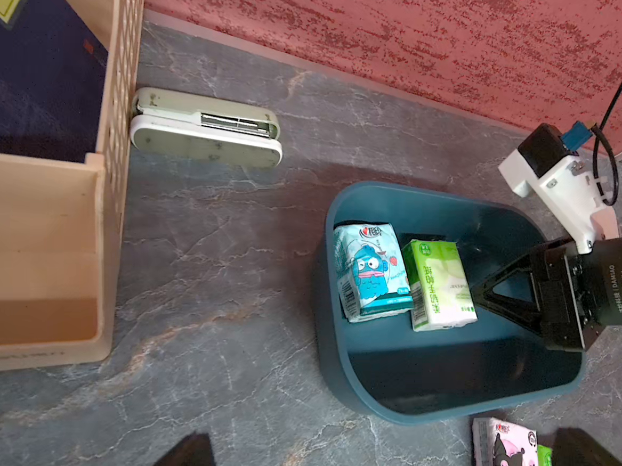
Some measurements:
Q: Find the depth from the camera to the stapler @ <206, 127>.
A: Approx. 293 millimeters.
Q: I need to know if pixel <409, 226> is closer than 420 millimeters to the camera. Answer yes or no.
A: Yes.
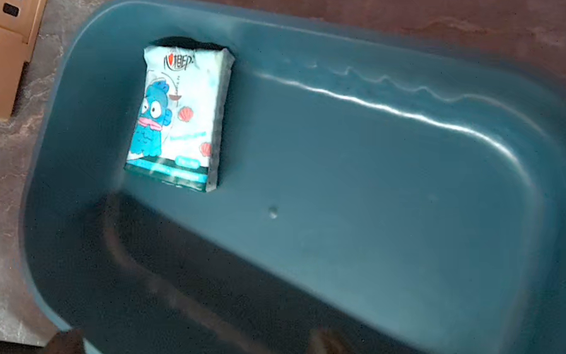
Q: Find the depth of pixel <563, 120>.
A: Approx. 151 millimeters.
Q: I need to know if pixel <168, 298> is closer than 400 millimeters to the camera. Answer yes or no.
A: Yes.
